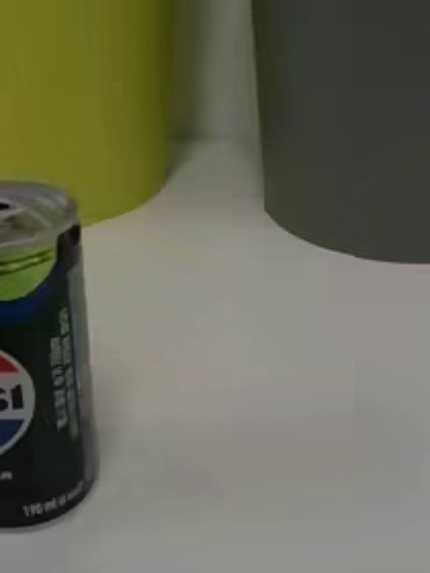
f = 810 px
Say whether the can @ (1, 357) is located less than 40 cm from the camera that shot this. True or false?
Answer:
True
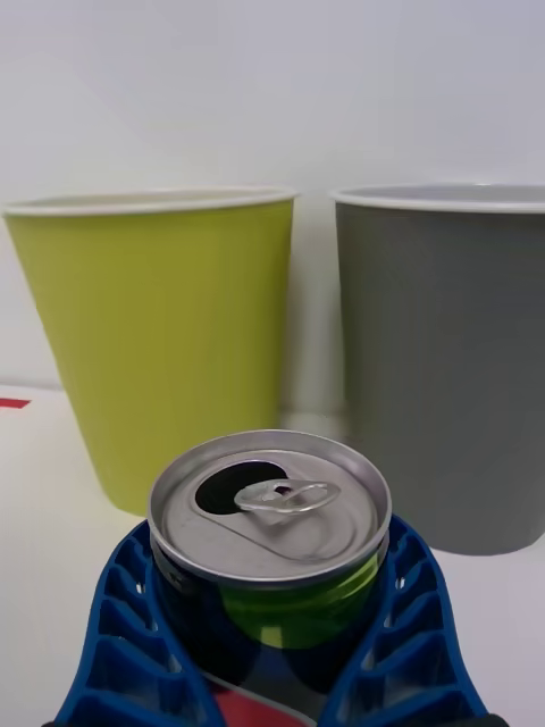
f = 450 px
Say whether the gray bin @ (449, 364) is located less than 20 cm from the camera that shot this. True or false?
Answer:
False
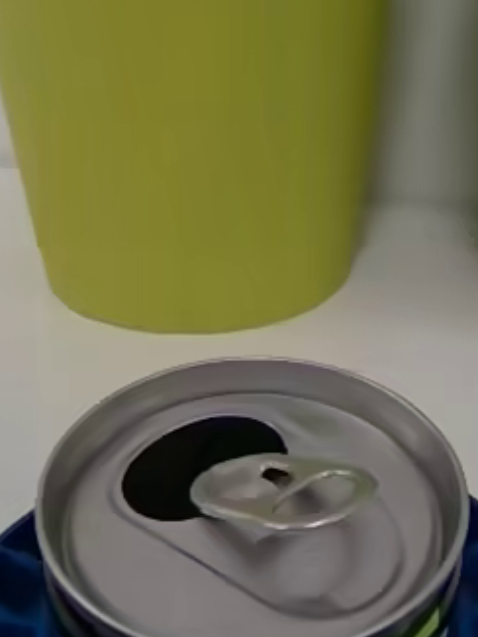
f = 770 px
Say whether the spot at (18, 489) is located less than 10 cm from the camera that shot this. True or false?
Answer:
False
